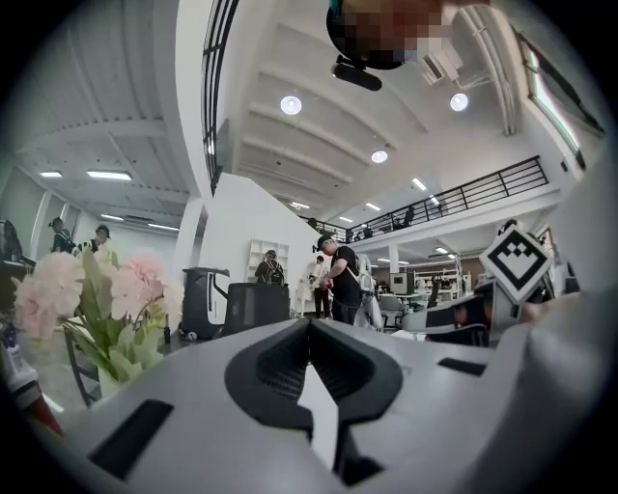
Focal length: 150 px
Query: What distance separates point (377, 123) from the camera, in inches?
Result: 171.2
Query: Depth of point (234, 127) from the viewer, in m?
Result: 3.458
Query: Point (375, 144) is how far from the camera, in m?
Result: 5.381
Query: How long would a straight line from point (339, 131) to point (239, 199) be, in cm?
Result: 484.6
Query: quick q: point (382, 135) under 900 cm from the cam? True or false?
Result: True.
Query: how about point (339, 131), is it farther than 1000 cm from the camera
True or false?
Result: False.
